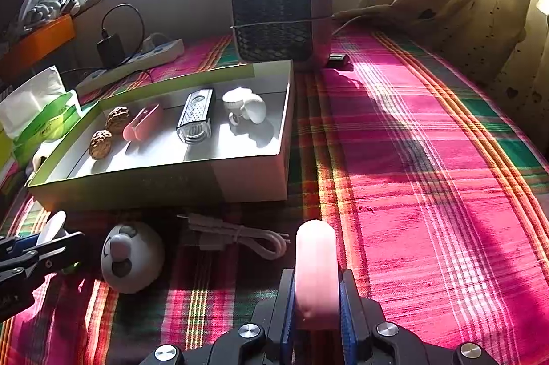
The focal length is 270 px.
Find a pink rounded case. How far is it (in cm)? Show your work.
Position in the image: (316, 266)
Opposite edges: (315, 220), (317, 330)
Size in the image = √((317 - 315)² + (330 - 220)²) = 110 px
Physical size ≈ 4.7 cm
Depth = focal length × physical size / size in the image = 270 × 4.7 / 110 = 11.5 cm
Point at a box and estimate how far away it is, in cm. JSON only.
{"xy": [173, 177], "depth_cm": 14.2}
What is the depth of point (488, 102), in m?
0.244
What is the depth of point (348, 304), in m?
0.092
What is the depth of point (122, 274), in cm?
11.7
